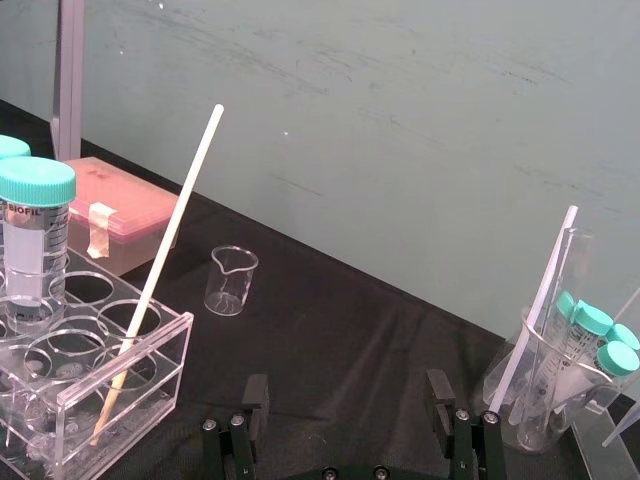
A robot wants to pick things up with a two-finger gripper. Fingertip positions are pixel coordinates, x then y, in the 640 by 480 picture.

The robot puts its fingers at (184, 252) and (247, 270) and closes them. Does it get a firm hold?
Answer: No

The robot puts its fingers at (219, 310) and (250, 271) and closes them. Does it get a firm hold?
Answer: No

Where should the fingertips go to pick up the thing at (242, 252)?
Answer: [[192, 277], [261, 293]]

